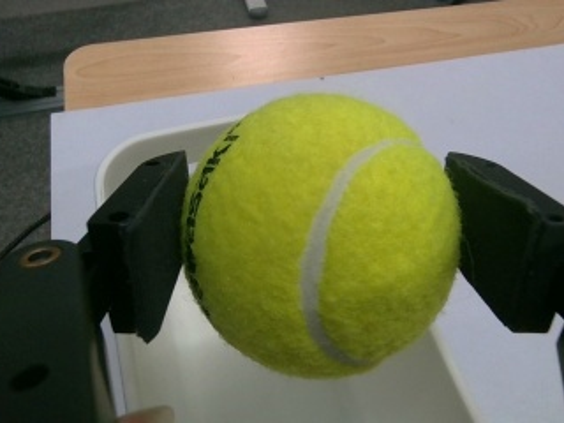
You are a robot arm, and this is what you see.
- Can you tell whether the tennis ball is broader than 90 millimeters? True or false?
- false
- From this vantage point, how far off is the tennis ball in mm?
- 60 millimeters
